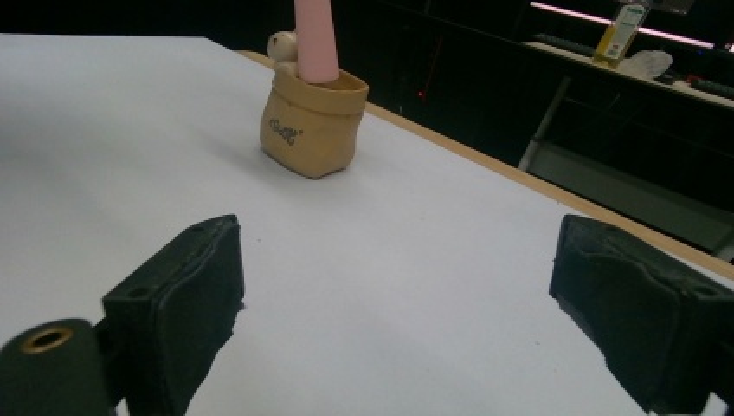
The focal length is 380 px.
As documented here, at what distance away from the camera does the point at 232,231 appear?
8.7cm

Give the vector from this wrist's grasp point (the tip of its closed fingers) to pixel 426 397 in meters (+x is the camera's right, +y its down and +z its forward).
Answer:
(0.019, 0.081, 0.061)

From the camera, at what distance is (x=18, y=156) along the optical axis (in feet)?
0.829

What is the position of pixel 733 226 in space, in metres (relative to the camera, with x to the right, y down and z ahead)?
(1.297, 0.065, 1.324)

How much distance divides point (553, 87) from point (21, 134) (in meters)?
1.623

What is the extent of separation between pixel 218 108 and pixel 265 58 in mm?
314

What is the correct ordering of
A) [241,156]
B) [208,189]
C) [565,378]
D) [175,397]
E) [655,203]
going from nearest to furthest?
[175,397]
[565,378]
[208,189]
[241,156]
[655,203]

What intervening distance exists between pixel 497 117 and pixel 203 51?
1.395 m

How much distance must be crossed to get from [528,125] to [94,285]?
167.4cm

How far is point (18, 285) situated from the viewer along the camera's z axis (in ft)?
0.571

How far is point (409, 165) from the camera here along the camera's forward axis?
0.385 m

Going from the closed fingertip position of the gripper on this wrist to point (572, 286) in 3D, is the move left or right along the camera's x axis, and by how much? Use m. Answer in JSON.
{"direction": "right", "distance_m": 0.037}

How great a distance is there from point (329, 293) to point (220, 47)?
1.798 feet

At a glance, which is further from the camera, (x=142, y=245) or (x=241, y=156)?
(x=241, y=156)

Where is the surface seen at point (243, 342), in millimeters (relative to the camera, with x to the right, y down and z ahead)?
(-58, 63, 176)

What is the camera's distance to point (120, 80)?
402 millimetres

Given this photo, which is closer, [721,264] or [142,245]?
[142,245]

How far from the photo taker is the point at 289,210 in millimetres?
272

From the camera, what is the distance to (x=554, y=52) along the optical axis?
110.4cm

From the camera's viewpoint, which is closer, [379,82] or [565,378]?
[565,378]

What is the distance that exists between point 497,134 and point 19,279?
5.692 feet

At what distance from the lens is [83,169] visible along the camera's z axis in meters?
0.258

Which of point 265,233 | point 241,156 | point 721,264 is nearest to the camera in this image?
point 265,233

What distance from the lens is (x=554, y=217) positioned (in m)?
0.360

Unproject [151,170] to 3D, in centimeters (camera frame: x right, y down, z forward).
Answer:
(-15.8, -2.7, 27.6)

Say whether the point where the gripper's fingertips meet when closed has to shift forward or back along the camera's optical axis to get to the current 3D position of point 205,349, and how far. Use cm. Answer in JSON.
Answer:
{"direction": "back", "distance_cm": 3.9}

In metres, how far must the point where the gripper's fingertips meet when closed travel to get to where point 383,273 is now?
0.131
